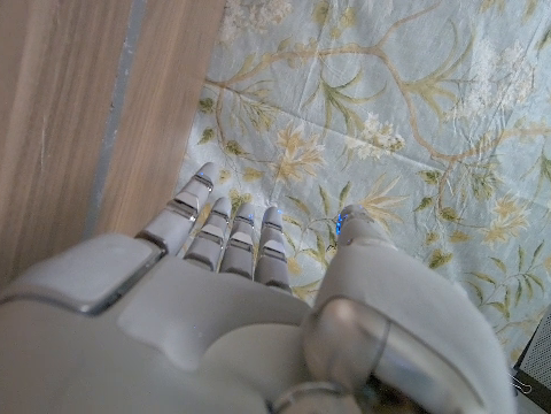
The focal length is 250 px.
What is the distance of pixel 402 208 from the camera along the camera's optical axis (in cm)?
51.4

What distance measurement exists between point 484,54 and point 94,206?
0.59 metres

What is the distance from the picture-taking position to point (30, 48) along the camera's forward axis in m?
0.12

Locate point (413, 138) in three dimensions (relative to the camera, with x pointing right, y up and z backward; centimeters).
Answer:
(24.3, 11.1, -47.9)

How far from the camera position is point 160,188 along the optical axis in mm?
363

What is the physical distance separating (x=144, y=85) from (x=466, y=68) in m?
0.50

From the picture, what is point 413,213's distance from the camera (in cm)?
51.8

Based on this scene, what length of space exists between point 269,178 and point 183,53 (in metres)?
0.24

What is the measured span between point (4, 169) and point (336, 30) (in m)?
0.47

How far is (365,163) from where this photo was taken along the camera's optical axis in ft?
1.59

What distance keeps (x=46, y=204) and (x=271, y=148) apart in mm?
361

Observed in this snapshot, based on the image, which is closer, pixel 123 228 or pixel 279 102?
pixel 123 228

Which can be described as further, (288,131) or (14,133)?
(288,131)

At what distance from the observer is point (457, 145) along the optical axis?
0.48 metres

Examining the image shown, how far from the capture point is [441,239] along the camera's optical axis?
1.763 feet

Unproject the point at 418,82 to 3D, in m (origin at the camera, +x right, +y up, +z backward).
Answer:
(0.237, 0.192, -0.455)

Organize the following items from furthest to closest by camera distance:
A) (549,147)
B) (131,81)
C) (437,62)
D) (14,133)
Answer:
(549,147)
(437,62)
(131,81)
(14,133)

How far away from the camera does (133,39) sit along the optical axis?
198 mm

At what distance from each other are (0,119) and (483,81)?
60.6 cm

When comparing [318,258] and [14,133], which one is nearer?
[14,133]

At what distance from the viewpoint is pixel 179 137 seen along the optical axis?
1.266ft

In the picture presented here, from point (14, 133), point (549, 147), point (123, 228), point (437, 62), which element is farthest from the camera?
point (549, 147)

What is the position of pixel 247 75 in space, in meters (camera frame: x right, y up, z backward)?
(-0.050, 0.209, -0.445)
